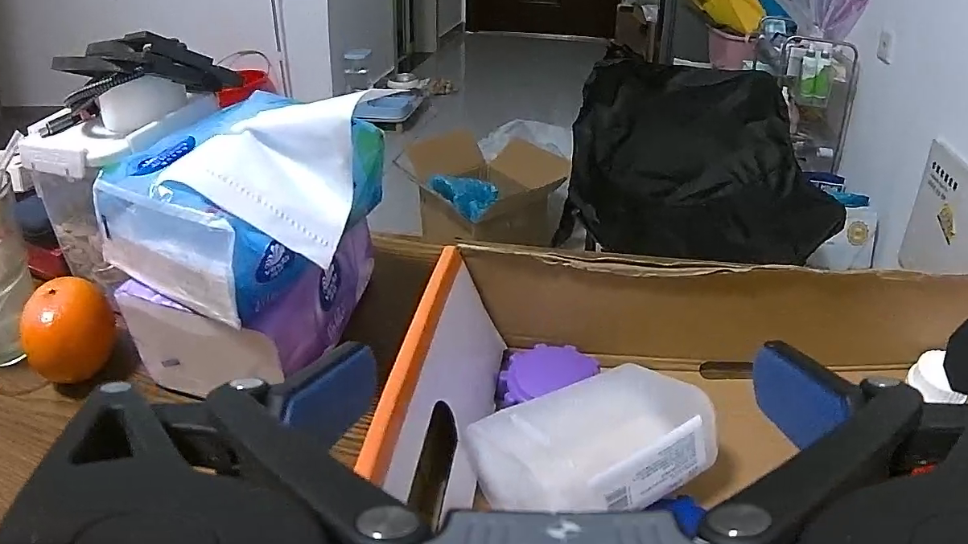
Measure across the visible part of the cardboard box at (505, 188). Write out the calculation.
Physical span ≈ 37.9 cm
Opposite edges: (418, 185), (554, 190)
Span in the image = √((554 - 418)² + (190 - 185)²) = 136 px
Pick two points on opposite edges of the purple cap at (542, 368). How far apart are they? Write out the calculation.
Physical span ≈ 4.5 cm
Opposite edges: (498, 384), (584, 354)
Span in the image = √((584 - 498)² + (384 - 354)²) = 91 px
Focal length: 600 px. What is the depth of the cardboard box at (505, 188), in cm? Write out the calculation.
Depth = focal length · physical span / span in the image = 600 · 37.9 / 136 = 167.2 cm
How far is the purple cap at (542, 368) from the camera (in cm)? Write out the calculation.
Depth = focal length · physical span / span in the image = 600 · 4.5 / 91 = 29.7 cm
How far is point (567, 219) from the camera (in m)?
1.054
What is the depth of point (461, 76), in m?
3.411
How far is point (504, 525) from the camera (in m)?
0.059
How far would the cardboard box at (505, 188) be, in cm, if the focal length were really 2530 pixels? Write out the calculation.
Depth = focal length · physical span / span in the image = 2530 · 37.9 / 136 = 705.1 cm
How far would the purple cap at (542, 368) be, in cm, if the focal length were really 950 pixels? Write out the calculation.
Depth = focal length · physical span / span in the image = 950 · 4.5 / 91 = 47.0 cm
